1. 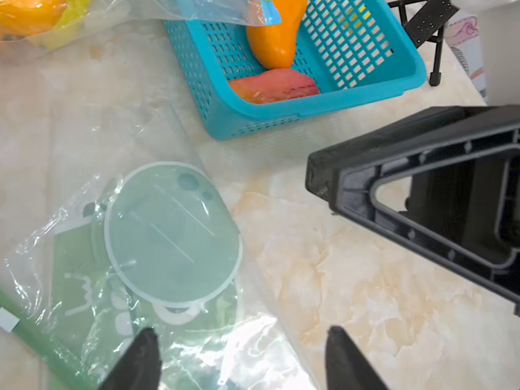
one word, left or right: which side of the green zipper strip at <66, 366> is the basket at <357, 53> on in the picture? right
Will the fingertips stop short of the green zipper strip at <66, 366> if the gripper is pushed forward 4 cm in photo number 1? yep
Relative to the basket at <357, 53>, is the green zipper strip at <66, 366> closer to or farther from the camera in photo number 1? closer
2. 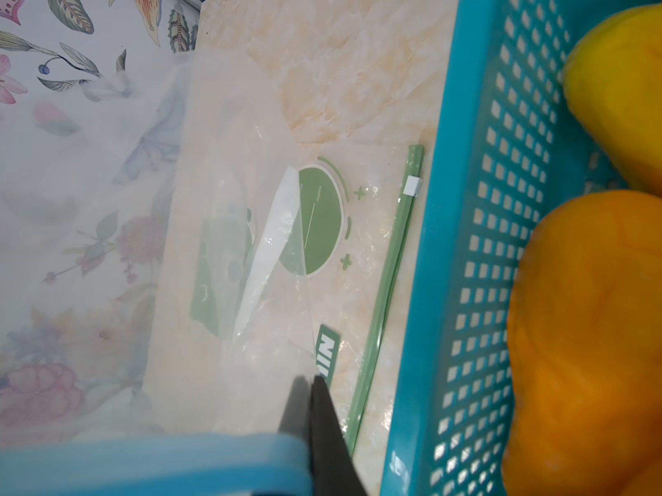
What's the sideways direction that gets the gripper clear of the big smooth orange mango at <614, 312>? left
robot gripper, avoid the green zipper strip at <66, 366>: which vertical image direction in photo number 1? up
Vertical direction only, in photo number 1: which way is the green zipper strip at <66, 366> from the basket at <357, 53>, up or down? down
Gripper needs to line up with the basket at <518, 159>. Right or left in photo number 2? right
